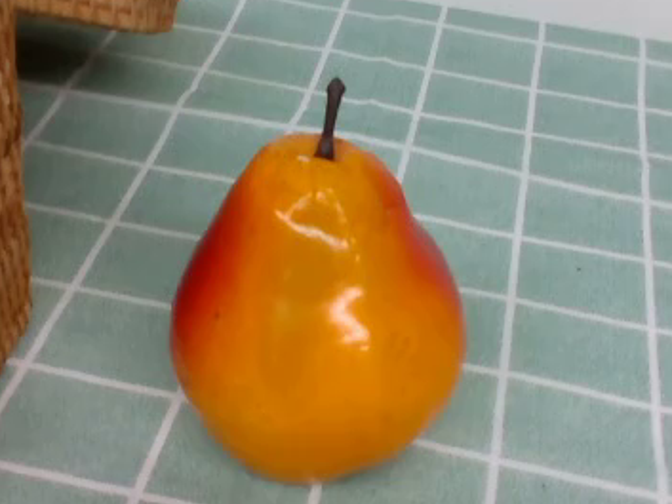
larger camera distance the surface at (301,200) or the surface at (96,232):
the surface at (96,232)
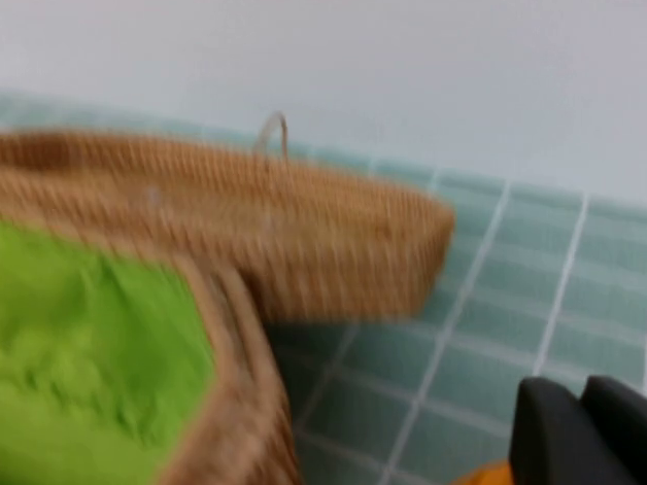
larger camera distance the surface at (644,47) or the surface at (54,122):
the surface at (54,122)
